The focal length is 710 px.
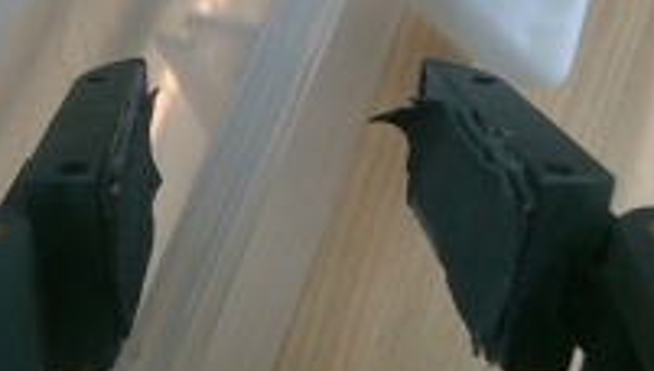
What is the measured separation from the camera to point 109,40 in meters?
0.204

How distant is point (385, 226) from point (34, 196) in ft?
0.383

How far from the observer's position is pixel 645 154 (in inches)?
7.25

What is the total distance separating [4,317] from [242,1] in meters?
0.160

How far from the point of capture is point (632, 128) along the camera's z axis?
0.611 ft

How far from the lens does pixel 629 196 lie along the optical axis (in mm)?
181

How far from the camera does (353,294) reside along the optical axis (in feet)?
0.580

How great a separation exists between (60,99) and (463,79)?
5.33 inches

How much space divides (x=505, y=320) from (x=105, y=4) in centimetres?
16.6

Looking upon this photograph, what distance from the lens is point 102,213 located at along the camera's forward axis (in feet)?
0.254

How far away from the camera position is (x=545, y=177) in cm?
8.0

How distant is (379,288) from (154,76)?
0.086m

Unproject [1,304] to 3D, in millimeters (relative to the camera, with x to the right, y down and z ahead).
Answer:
(-29, 11, 61)

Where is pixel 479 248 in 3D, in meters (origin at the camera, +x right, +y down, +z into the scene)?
(0.018, 0.008, 0.091)

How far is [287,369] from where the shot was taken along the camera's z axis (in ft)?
0.565

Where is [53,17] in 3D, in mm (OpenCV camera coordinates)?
(-85, -52, 207)

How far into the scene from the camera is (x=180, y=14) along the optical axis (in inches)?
8.08
